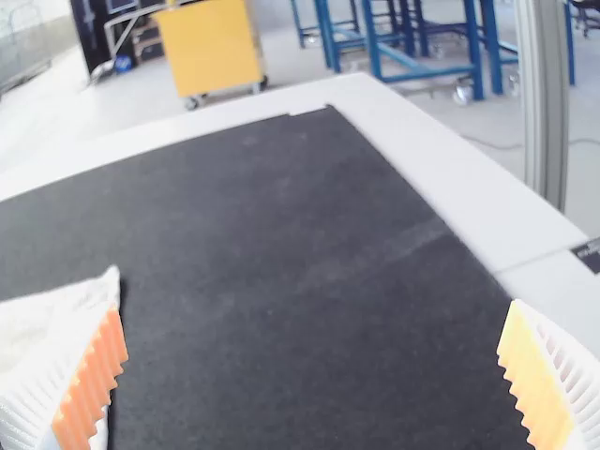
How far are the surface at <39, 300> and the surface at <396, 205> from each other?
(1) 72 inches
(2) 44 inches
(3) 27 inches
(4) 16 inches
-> 4
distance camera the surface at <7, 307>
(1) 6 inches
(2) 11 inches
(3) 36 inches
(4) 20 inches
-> 4
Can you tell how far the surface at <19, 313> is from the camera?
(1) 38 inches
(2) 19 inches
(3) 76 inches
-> 2
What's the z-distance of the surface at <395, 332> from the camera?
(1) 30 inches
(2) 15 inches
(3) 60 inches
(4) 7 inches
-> 2
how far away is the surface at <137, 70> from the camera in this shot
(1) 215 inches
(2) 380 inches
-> 1
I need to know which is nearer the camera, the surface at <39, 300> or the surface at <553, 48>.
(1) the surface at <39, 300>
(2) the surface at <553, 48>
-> 1
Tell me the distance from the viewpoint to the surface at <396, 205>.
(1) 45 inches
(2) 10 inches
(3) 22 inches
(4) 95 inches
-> 3
